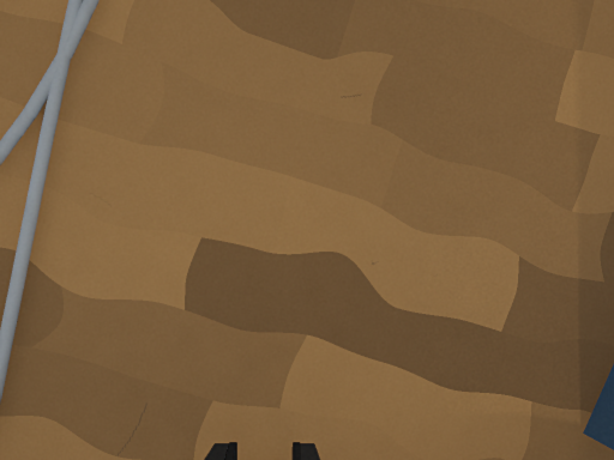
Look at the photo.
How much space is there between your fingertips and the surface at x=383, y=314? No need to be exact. about 5 centimeters
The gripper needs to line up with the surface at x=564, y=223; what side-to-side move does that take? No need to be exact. 8 centimeters right
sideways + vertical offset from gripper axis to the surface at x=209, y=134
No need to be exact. 1 centimeter left, 8 centimeters up
